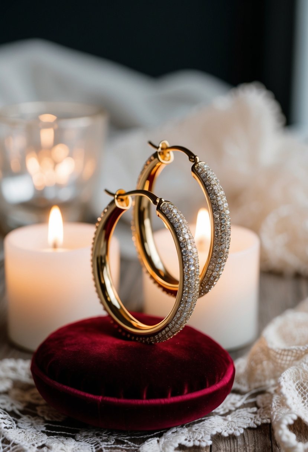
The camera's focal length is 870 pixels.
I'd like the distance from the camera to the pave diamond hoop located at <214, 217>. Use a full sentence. The pave diamond hoop located at <214, 217> has a depth from the camera of 30 centimeters.
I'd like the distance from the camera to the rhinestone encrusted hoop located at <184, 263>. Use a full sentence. The rhinestone encrusted hoop located at <184, 263> has a depth from the camera of 28 centimeters.
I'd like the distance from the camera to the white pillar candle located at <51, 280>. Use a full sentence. The white pillar candle located at <51, 280> has a depth from the camera of 34 centimeters.
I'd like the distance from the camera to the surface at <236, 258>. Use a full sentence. The surface at <236, 258> has a depth from the camera of 34 centimeters.
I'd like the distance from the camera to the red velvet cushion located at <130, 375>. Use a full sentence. The red velvet cushion located at <130, 375> has a depth from the camera of 28 centimeters.
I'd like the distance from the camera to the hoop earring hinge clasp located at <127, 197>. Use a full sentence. The hoop earring hinge clasp located at <127, 197> has a depth from the camera of 30 centimeters.
